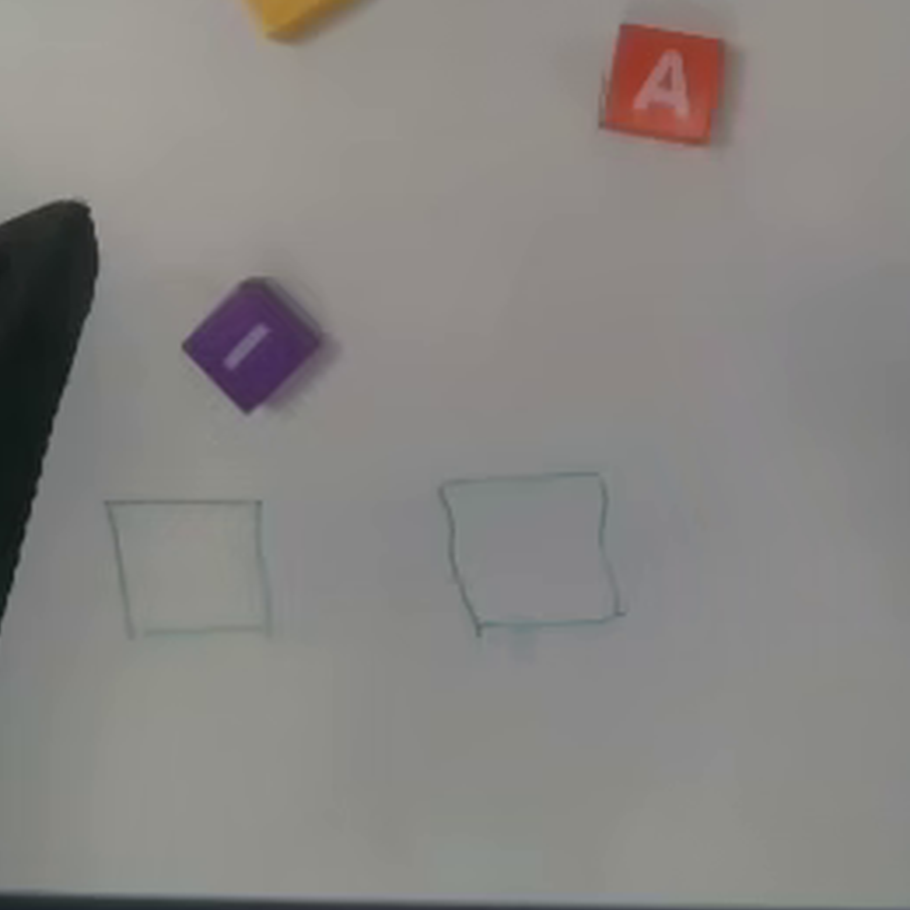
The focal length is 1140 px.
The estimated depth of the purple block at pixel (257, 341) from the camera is 34cm.
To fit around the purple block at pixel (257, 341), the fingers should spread 3cm.
